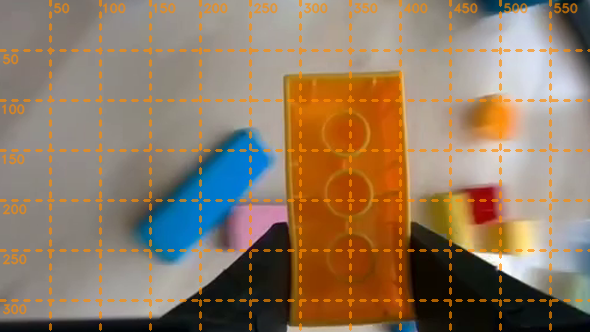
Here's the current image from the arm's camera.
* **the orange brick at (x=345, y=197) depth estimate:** 9.6 cm.
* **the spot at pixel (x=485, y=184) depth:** 35.0 cm.
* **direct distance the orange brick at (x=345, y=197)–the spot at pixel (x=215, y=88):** 13.0 cm.
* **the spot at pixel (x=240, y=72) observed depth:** 21.2 cm.
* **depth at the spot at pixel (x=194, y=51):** 19.8 cm.
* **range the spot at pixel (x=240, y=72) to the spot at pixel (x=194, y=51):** 2.6 cm.
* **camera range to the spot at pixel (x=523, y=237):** 32.7 cm.
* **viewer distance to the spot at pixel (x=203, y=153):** 19.7 cm.
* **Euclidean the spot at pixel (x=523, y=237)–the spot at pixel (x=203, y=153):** 29.3 cm.
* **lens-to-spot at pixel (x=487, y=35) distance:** 36.9 cm.
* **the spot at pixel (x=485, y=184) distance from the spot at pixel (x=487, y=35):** 14.8 cm.
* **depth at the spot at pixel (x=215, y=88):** 20.3 cm.
